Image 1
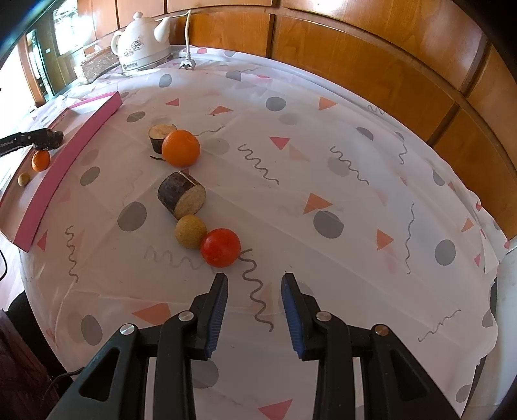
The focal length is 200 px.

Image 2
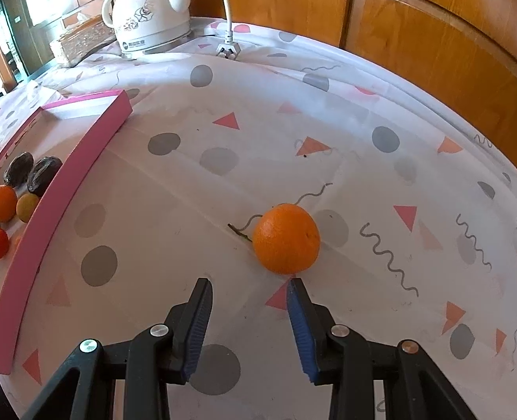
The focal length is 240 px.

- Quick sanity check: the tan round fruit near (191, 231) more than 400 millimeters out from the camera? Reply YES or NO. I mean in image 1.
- NO
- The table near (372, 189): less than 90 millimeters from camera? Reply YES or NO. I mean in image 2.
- NO
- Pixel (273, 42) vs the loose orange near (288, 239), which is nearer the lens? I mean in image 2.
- The loose orange near (288, 239)
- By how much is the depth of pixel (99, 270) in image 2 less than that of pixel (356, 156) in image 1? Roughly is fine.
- 91 millimeters
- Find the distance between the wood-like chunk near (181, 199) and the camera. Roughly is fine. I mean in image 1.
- 145 millimeters
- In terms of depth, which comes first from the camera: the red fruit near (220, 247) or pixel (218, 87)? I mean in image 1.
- The red fruit near (220, 247)
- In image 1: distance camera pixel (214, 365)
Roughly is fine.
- 115 millimeters
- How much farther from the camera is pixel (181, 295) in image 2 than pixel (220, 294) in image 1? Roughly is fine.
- 39 millimeters
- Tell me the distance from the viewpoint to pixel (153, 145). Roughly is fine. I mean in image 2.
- 199 millimeters
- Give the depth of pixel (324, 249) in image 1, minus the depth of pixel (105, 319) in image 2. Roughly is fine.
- 48 millimeters
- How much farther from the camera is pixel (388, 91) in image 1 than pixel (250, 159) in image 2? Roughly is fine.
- 42 millimeters
